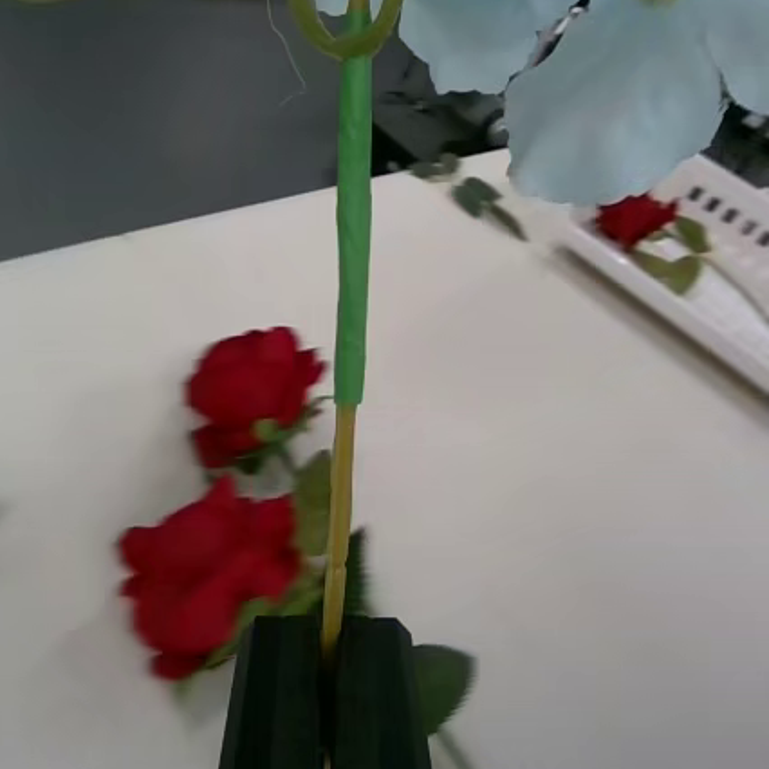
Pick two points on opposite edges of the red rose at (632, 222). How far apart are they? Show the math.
True size ≈ 8.7 cm
Endpoints: (601, 234), (676, 207)
Apparent size = √((676 - 601)² + (234 - 207)²) = 80 px
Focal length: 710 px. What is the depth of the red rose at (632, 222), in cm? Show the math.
Distance from the camera = focal length × true size / apparent size = 710 × 8.7 / 80 = 77.2 cm
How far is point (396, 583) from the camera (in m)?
0.392
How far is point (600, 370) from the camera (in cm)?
63.6
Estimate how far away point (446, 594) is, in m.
0.398
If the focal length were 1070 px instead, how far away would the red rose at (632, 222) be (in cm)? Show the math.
Distance from the camera = focal length × true size / apparent size = 1070 × 8.7 / 80 = 116.4 cm
